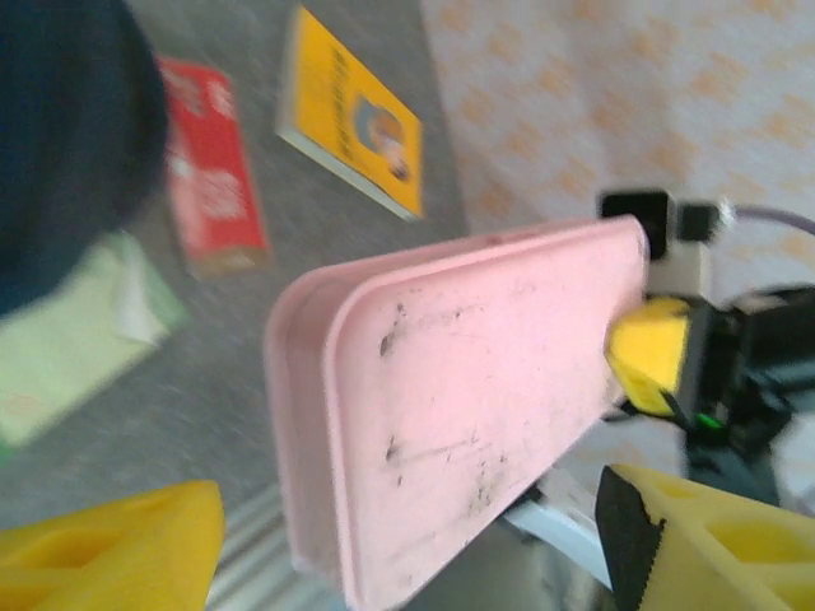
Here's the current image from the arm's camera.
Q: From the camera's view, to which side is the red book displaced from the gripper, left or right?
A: left
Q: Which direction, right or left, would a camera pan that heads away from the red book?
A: right
